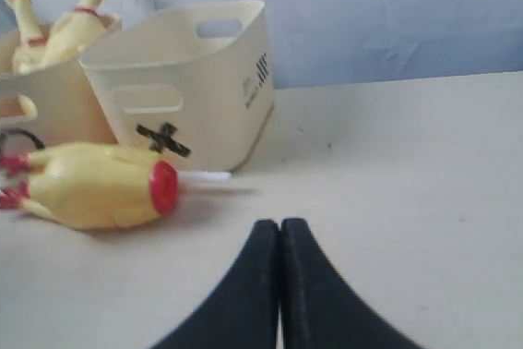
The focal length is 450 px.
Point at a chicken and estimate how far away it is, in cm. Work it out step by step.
Position in the image: (81, 186)
Endpoints: (83, 143), (83, 229)
Span in the image = 229 - 143 = 86 px
Real span: about 8.5 cm
Distance = focal length * real span / span in the image = 450 * 8.5 / 86 = 44.5 cm
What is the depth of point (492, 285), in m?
0.34
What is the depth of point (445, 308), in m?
0.33
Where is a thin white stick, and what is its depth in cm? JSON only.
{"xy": [185, 176], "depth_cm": 51.3}
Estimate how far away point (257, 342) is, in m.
0.07
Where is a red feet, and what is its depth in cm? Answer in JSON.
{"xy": [9, 198], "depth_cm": 51.9}
